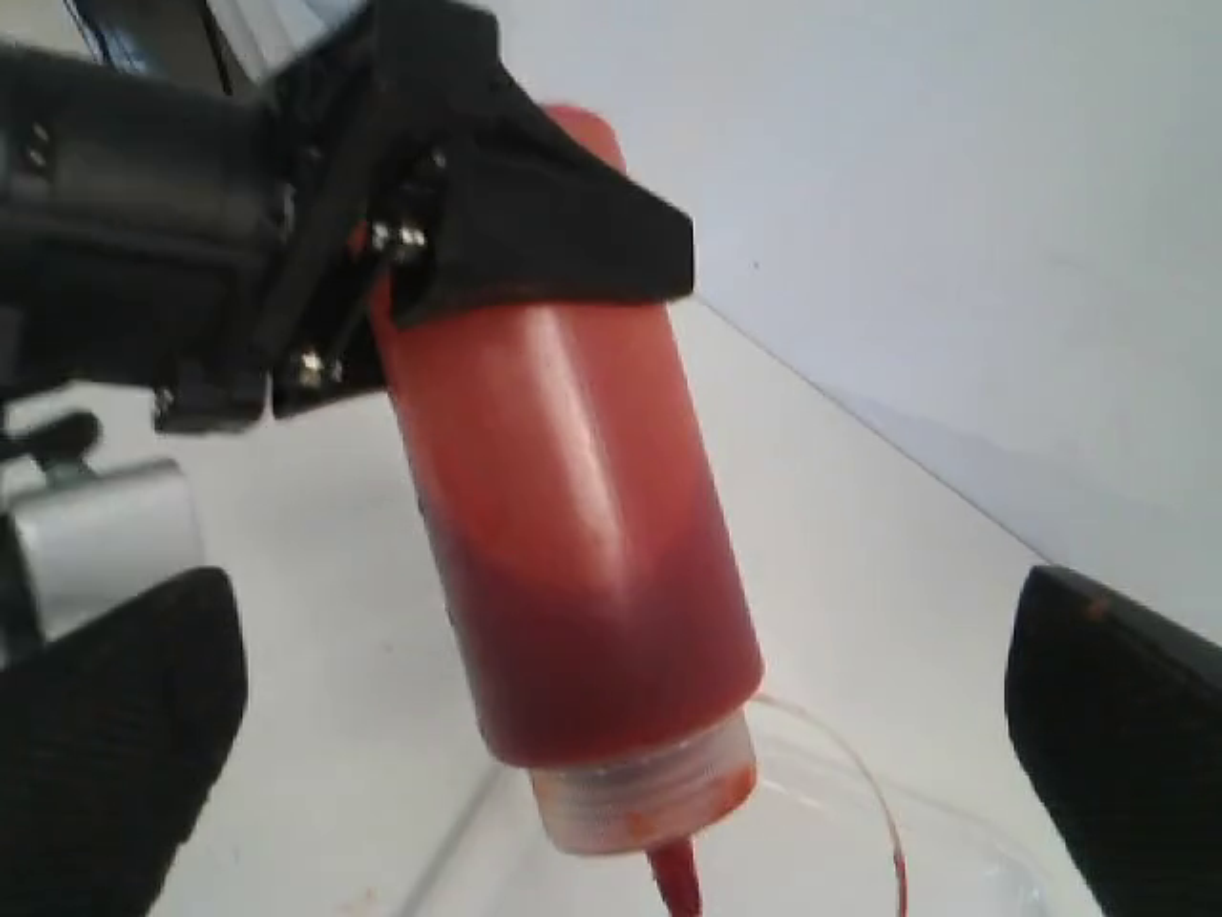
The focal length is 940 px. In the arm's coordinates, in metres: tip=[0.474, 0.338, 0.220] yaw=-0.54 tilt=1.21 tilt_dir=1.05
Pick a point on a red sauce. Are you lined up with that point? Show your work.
Red sauce: at (602, 671)
Where the gripper would land if lowered straight down: (621, 857)
Error right in the picture ~ -0.003 m
Error up in the picture ~ 0.021 m
Picture right, in the arm's axes = (cos(yaw), sin(yaw)) = (cos(-0.54), sin(-0.54)) = (0.858, -0.514)
Picture up, in the arm's axes = (-sin(yaw), cos(yaw)) = (0.514, 0.858)
Move = error right * picture right + error up * picture up = -0.003 * (0.858, -0.514) + 0.021 * (0.514, 0.858) = (0.008, 0.020) m
New position = tip + move = (0.474, 0.338) + (0.008, 0.020) = (0.482, 0.358) m
Distance to move = sqrt(0.008**2 + 0.020**2) = 0.022 m
Lined up (within 0.02 m)? 0.022 >= 0.02, so no
